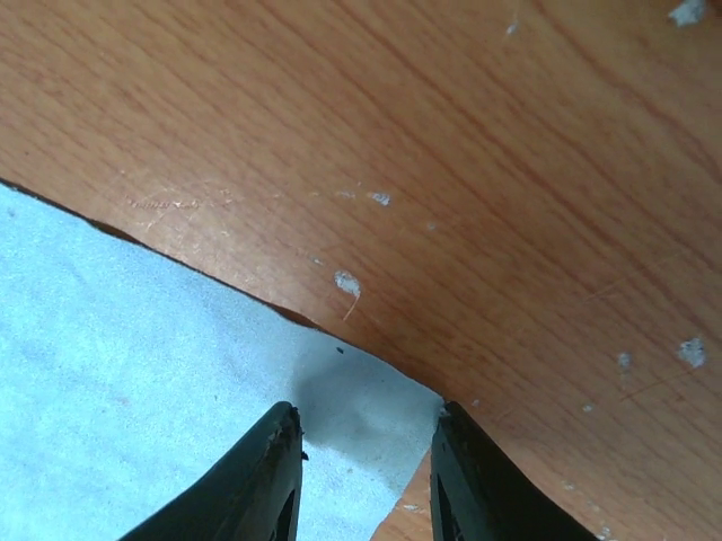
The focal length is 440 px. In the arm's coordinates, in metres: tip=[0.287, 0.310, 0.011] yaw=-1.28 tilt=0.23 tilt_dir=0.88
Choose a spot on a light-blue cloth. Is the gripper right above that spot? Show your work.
Light-blue cloth: at (137, 361)
Going straight down, the gripper lands at: (368, 413)
Gap right in the image: about -0.053 m
Gap up in the image: about 0.010 m
Image right, in the arm's axes = (cos(yaw), sin(yaw)) = (cos(-1.28), sin(-1.28)) = (0.287, -0.958)
Image up, in the arm's axes = (-sin(yaw), cos(yaw)) = (0.958, 0.287)
Move = gap right * image right + gap up * image up = -0.053 * (0.287, -0.958) + 0.010 * (0.958, 0.287) = (-0.006, 0.054) m
New position = tip + move = (0.287, 0.310) + (-0.006, 0.054) = (0.281, 0.364) m
Length of the move = sqrt((-0.006)^2 + 0.054^2) = 0.054 m
Lined up (within 0.02 m)? 0.054 >= 0.02, so no
